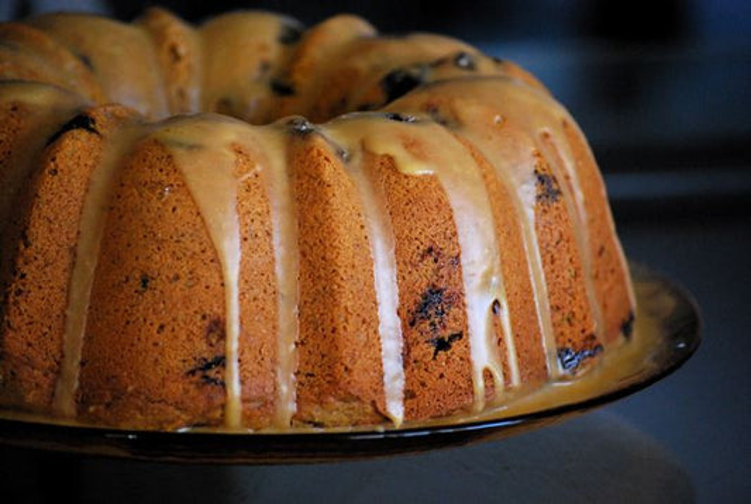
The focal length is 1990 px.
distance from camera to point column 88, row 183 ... 53.9 centimetres
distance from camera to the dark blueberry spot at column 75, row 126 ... 54.4 centimetres
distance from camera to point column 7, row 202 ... 54.6 centimetres
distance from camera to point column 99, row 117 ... 54.9 centimetres
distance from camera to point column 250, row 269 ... 53.0 centimetres
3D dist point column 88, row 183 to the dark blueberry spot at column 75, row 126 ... 1.7 centimetres
